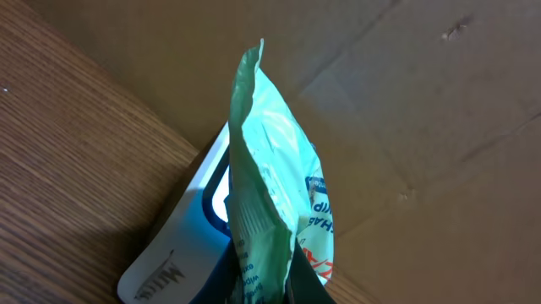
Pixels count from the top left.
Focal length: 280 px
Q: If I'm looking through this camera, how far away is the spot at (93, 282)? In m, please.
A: Relative to the camera, the spot at (93, 282) sits at a depth of 0.146 metres.
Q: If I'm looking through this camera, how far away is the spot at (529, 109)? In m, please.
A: Relative to the camera, the spot at (529, 109) sits at a depth of 0.210 metres.
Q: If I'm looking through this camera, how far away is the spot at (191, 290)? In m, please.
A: Relative to the camera, the spot at (191, 290) sits at a depth of 0.138 metres.
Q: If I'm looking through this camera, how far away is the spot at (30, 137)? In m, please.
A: Relative to the camera, the spot at (30, 137) sits at a depth of 0.171 metres.
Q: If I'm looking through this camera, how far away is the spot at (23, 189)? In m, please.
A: Relative to the camera, the spot at (23, 189) sits at a depth of 0.151 metres.
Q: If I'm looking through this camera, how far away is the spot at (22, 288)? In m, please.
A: Relative to the camera, the spot at (22, 288) sits at a depth of 0.127 metres.
